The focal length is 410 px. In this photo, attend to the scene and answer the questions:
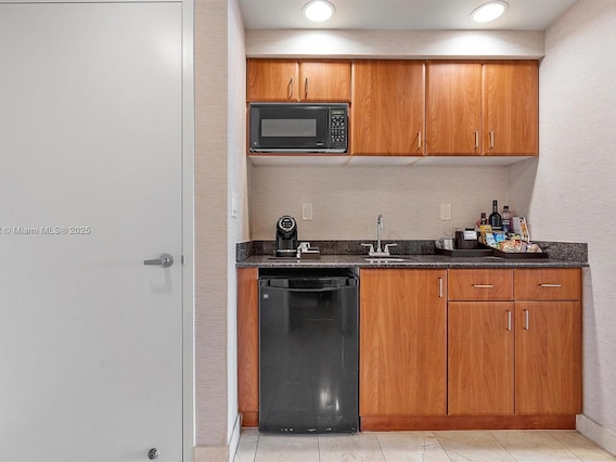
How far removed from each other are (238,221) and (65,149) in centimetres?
88

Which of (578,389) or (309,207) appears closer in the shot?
(578,389)

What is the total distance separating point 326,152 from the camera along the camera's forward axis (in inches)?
99.5

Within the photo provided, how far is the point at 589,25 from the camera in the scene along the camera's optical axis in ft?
7.10

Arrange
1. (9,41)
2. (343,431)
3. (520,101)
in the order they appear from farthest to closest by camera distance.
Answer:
(520,101) > (343,431) > (9,41)

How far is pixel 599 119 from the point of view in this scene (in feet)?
6.88

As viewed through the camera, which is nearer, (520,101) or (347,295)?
(347,295)

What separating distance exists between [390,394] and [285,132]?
1.60 meters

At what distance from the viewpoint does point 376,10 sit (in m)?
2.29

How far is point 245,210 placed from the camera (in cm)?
257

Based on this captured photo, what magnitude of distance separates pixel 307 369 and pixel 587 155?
6.01 ft

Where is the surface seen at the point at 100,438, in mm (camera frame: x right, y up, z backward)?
(-934, -934, -1831)

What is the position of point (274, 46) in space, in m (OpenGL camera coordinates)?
(-0.20, 1.11, -2.47)

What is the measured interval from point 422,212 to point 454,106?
727 mm

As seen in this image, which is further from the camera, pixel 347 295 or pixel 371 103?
pixel 371 103

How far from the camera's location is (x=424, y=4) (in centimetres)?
225

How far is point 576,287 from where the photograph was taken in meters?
2.21

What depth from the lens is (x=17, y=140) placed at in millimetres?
1806

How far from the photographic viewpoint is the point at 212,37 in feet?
6.03

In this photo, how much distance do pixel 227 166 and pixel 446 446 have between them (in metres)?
1.76

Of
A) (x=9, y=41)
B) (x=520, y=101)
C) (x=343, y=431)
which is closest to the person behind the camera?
(x=9, y=41)

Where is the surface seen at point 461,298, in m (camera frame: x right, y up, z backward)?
(0.81, -0.36, -2.20)

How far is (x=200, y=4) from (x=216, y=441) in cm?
196
